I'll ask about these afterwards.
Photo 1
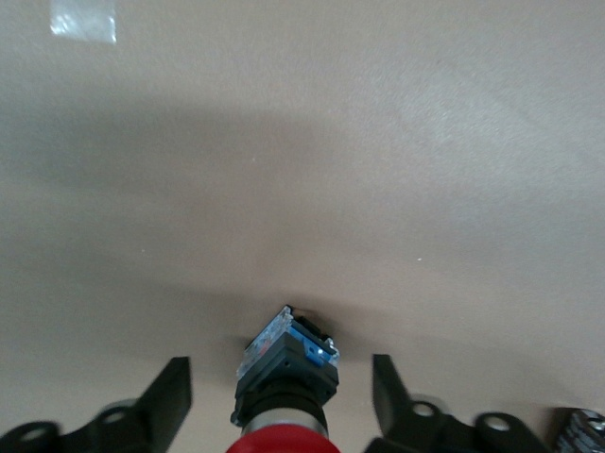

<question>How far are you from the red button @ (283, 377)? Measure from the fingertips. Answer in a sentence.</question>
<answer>The red button @ (283, 377) is located 2.3 cm from the end effector's fingertips.</answer>
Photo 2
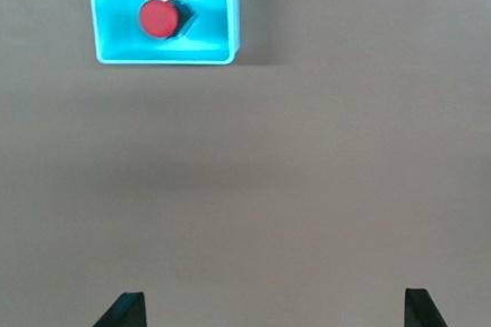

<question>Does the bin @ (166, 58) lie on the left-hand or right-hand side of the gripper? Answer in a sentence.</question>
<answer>To center on the bin @ (166, 58), the arm must translate left.</answer>
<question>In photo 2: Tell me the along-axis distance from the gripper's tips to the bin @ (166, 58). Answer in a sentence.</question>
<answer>In the gripper's forward direction, the gap from the tips to the bin @ (166, 58) measures 32.4 cm.</answer>
